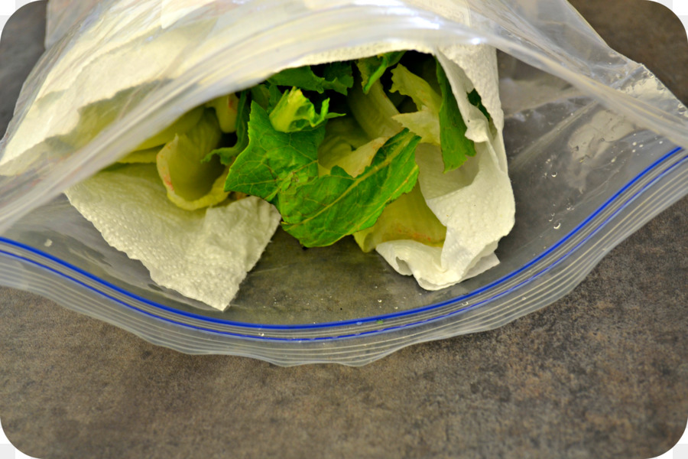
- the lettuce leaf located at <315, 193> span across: 0.047 m
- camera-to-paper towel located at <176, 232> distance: 0.392 m
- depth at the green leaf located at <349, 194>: 0.376 m
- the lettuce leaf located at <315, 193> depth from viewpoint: 0.374 m
